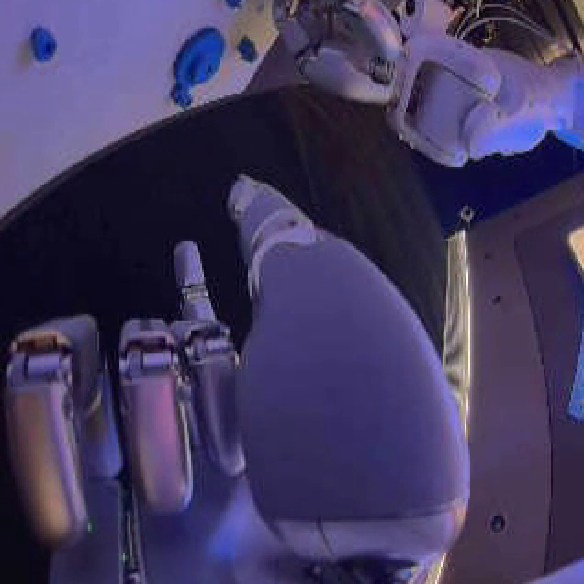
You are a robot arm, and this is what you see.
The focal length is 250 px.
(1) Is the point at (x=136, y=96) at less than 440 mm from the camera?
Solution: yes
(2) From this vantage point, how far off is the point at (x=85, y=61)?
Solution: roughly 103 mm
(3) From the camera, how far is the point at (x=247, y=24)?
Solution: roughly 216 mm
(4) Q: distance between the point at (x=450, y=309) and the point at (x=85, y=61)?
Solution: roughly 2287 mm
(5) Which of the point at (x=169, y=79) and the point at (x=450, y=309) is the camera farther from?
Solution: the point at (x=450, y=309)
